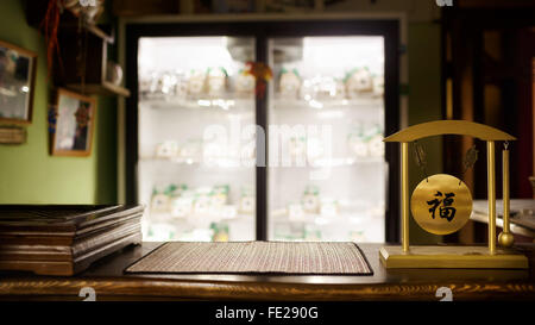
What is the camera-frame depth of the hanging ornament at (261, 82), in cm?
292.0
